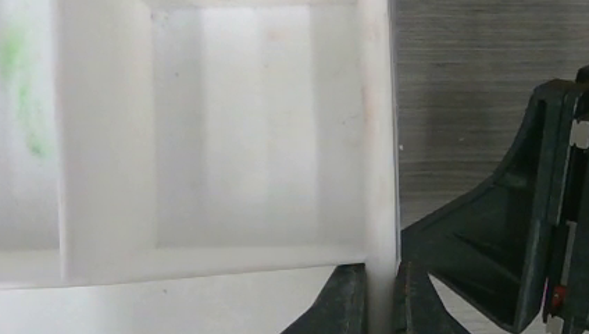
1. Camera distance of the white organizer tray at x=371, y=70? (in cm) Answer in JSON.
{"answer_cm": 13.6}
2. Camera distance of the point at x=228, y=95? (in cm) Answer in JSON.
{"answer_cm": 19.6}
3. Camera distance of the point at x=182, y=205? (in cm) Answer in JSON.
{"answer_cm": 19.9}
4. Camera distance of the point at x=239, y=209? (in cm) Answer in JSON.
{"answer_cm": 19.3}
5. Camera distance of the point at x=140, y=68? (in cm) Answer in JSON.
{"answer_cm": 20.3}
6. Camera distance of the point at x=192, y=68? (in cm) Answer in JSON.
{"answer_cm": 20.0}
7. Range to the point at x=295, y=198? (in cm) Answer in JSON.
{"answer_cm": 18.9}
